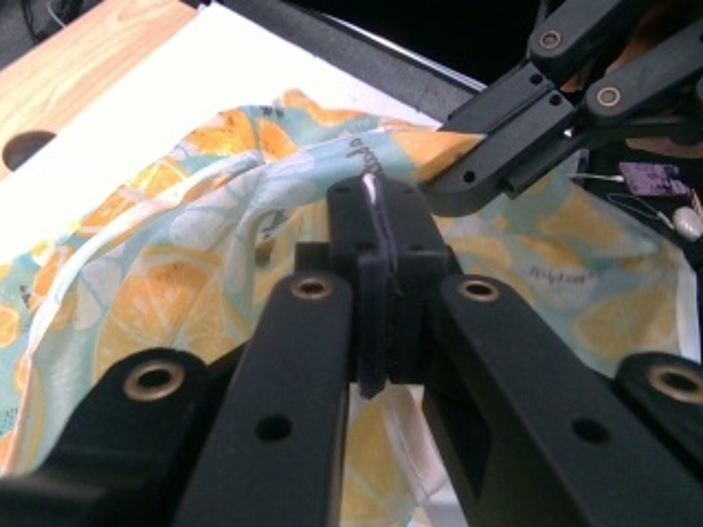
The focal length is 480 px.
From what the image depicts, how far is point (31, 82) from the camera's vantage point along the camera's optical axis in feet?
1.39

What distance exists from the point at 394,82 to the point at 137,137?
1185mm

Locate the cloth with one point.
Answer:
[179, 297]

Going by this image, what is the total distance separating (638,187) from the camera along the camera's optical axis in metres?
0.86

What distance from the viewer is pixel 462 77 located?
4.502 feet

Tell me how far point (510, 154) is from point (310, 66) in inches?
16.48

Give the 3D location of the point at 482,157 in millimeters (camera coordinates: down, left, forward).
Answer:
(-28, -34, 127)

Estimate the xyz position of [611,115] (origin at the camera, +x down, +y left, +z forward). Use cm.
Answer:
(-3.6, -6.3, 11.7)

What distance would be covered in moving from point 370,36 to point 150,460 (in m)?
1.54

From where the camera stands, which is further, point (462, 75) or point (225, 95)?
point (462, 75)

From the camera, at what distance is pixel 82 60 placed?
0.45m

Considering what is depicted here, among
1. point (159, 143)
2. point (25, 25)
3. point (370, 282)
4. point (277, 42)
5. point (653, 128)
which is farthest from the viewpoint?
point (25, 25)

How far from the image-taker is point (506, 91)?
0.430 feet

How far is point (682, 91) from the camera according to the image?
117 mm

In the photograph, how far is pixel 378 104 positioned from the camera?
495 mm

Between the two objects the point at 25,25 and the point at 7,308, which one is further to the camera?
the point at 25,25

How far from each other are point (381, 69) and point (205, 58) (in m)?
1.10

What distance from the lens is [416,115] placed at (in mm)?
502
